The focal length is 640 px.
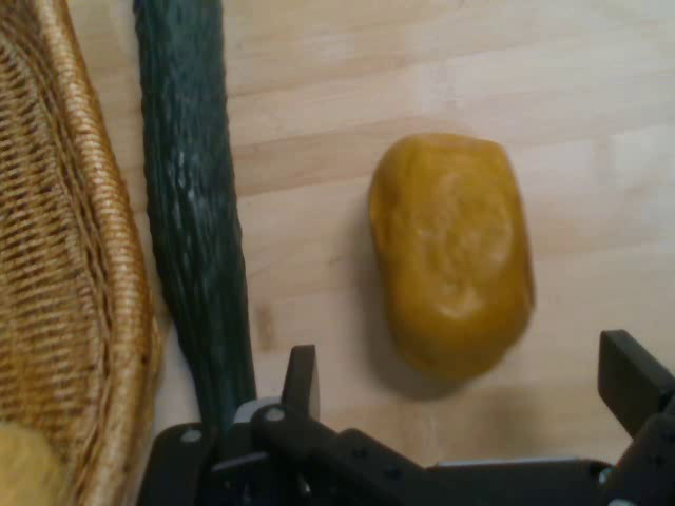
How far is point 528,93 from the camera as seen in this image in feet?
0.913

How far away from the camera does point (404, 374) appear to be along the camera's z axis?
0.262 meters

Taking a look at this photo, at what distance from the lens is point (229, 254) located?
0.257m

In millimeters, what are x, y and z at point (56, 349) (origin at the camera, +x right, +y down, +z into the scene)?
(-113, 39, 259)

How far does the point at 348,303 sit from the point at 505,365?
2.70 inches

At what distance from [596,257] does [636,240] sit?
0.057 feet

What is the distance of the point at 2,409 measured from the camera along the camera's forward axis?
26.2cm

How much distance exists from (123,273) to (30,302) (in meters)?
0.063

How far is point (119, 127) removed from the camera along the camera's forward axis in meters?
0.292

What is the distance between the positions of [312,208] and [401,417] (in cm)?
9.6

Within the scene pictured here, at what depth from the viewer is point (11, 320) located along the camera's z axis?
0.878 ft

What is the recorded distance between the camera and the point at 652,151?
0.269 meters

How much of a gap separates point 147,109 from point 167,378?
113 millimetres

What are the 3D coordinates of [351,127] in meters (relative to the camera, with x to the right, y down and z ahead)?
(0.006, -0.055, 0.282)

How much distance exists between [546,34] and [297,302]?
0.160m

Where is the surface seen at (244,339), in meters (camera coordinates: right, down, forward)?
(-0.038, 0.035, 0.257)

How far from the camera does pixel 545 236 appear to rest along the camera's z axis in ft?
0.875

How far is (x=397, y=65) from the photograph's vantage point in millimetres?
286
